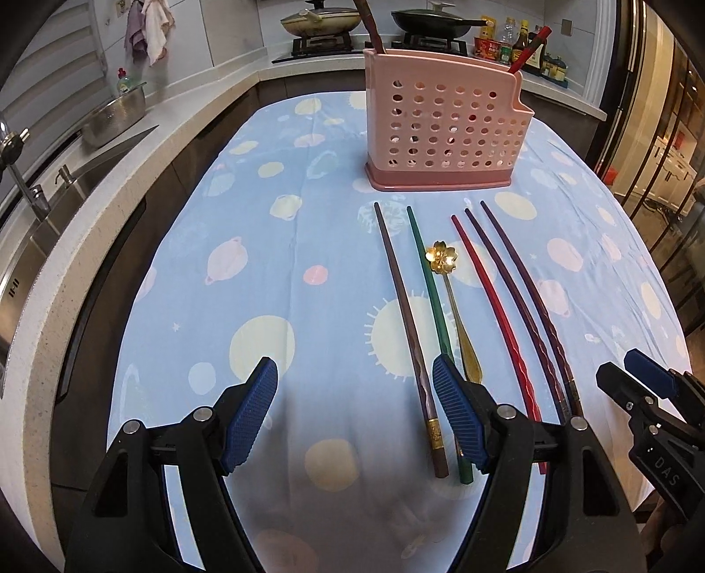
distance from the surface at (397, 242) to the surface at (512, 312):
11.5 cm
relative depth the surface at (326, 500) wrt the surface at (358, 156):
-19.2 cm
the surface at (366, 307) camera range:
19.9 cm
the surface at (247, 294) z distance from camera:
20.9 cm
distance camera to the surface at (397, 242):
23.4 cm
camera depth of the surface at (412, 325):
18.9 cm
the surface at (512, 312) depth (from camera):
19.0 cm
